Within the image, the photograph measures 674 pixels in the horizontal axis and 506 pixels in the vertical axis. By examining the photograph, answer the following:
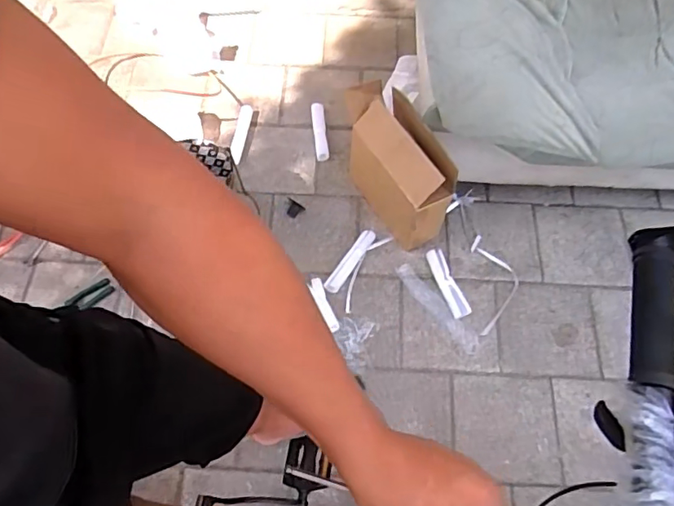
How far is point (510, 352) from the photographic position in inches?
51.34

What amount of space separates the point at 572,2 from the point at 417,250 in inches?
28.83

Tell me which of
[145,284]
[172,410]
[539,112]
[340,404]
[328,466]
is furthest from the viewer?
[539,112]

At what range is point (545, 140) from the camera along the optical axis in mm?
1146

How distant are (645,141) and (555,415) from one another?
2.164ft

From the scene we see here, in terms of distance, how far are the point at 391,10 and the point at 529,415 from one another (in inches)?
55.00

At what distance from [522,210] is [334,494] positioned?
94.5 cm

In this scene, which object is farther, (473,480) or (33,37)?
(473,480)

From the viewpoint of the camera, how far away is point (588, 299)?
137.6 centimetres

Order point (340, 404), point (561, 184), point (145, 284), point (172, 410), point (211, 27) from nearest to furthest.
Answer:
point (145, 284) < point (340, 404) < point (172, 410) < point (561, 184) < point (211, 27)

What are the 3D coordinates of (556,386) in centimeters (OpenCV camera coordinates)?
(53.4, 32.5, 127.7)

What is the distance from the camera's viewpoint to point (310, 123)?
162.5cm

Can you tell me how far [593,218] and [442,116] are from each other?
628 mm

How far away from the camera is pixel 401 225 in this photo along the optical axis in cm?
139.4

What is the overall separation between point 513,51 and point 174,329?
1.124 meters

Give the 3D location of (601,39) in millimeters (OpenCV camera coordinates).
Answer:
(654, -528, 1298)

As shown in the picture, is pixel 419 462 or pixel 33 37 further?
pixel 419 462

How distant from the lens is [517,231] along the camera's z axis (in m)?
1.462

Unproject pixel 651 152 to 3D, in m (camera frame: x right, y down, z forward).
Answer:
(0.705, -0.226, 1.174)

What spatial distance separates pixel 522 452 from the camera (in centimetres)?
121.2

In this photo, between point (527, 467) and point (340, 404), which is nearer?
point (340, 404)

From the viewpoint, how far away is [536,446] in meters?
1.220

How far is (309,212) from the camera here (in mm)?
1467
